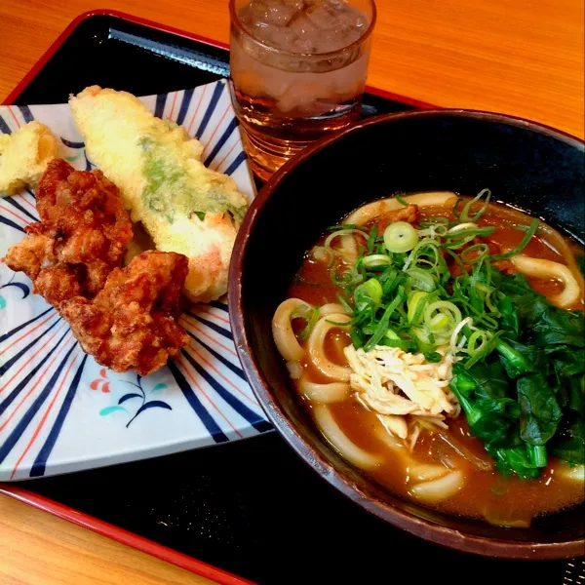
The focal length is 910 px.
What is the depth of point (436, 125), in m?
0.495
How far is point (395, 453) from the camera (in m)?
0.443
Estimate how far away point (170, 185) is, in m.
0.529
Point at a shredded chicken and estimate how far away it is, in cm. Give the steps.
Position in the image: (402, 387)
Edge pixels: (349, 365), (458, 410)
Size in pixels = √((458 - 349)² + (410 - 365)²) = 118 px
Physical size ≈ 5.8 cm
Depth = focal length × physical size / size in pixels = 910 × 5.8 / 118 = 44.7 cm
